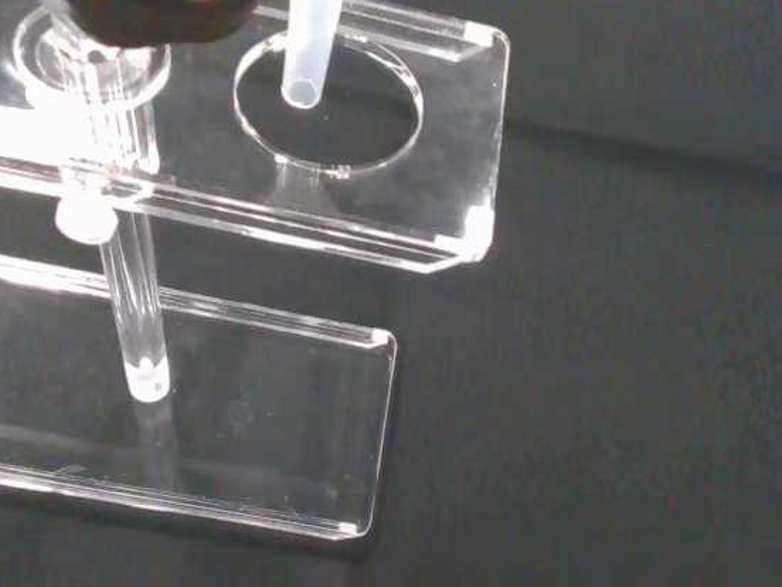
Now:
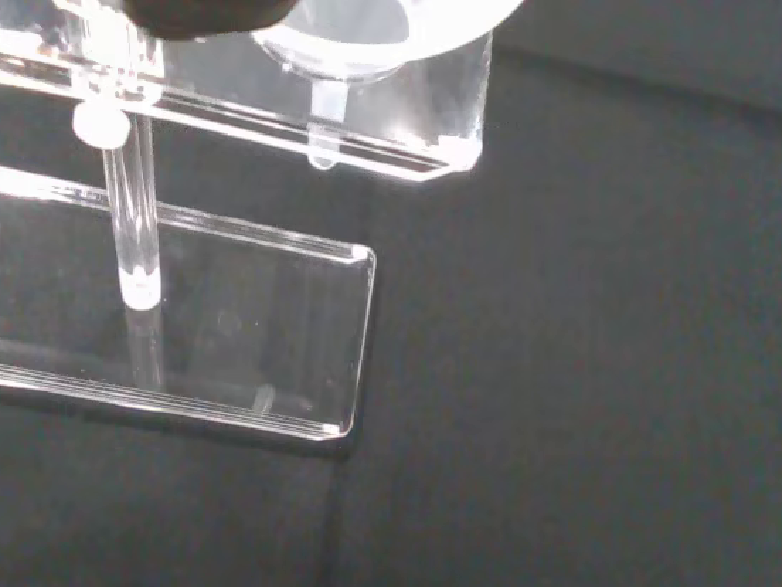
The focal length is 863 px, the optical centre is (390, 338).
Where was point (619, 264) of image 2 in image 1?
[654, 343]
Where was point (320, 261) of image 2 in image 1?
[339, 347]
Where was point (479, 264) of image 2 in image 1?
[504, 345]
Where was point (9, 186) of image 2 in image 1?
[17, 276]
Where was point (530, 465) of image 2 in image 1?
[565, 565]
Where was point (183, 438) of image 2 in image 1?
[190, 540]
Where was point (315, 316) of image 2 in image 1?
[331, 405]
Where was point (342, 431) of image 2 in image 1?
[360, 530]
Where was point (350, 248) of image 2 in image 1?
[370, 333]
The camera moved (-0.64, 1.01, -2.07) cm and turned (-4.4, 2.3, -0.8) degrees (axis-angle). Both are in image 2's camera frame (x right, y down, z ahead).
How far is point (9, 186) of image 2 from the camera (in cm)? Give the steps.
In image 1: (17, 276)
Lens distortion: small
Without the rotation = (17, 276) rotated by (4.4, -2.3, 0.8) degrees = (-27, 201)
Shift in x = -27 − 9 = -36 px
Pixels from centre = -27 − 390 = -417 px
Depth = (focal length × move right − pixels from centre × move ahead) / shift = (863 × (-0.64) − (-417) × (-2.07)) / (-36) = (-552.32 − 863.19) / (-36) = -1415.51 / (-36) = 39.3 cm
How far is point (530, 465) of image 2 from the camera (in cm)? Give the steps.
In image 1: (565, 565)
Lens distortion: small
Without the rotation = (565, 565) rotated by (4.4, -2.3, 0.8) degrees = (524, 496)
Shift in y = 496 − 465 = 31 px
Pixels from centre = 496 − 338 = 158 px
Depth = (focal length × move down − pixels from centre × move ahead) / shift = (863 × 1.01 − 158 × (-2.07)) / 31 = (871.63 − (-327.06)) / 31 = 1198.69 / 31 = 38.7 cm
